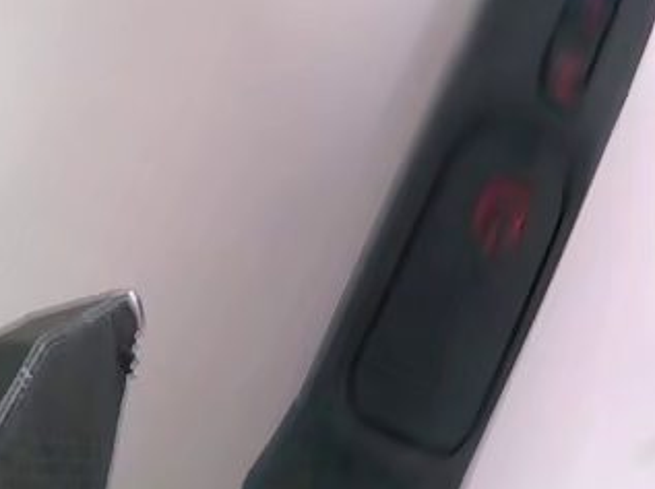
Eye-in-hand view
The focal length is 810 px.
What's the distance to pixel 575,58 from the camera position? It's roughly 13 cm from the lens.
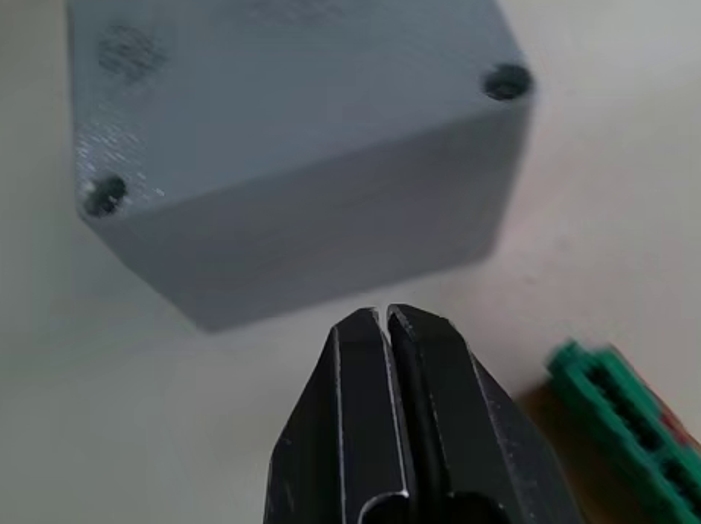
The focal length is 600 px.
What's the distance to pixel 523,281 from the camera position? It's roughly 16 cm from the lens.
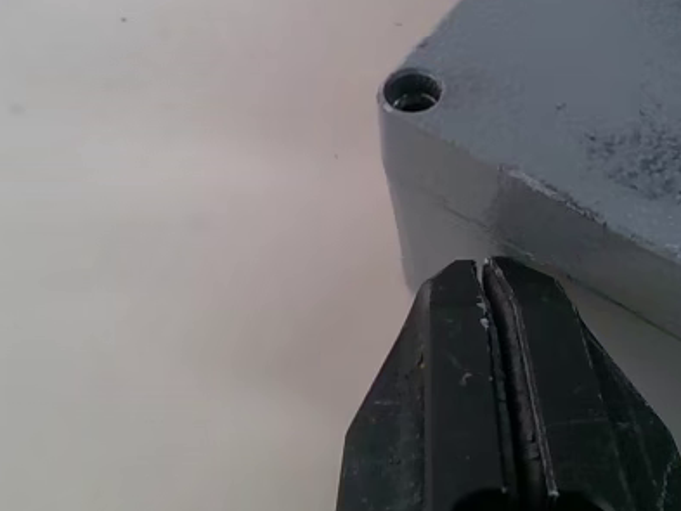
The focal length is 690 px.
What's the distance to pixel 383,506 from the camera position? It's roughly 6 cm from the lens.
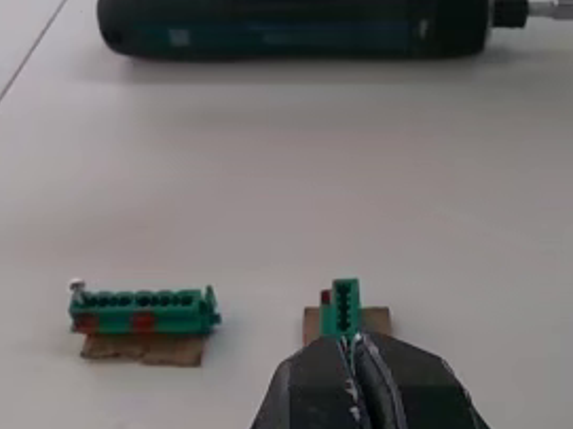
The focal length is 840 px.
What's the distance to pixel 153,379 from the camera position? It's roughly 23 cm from the lens.
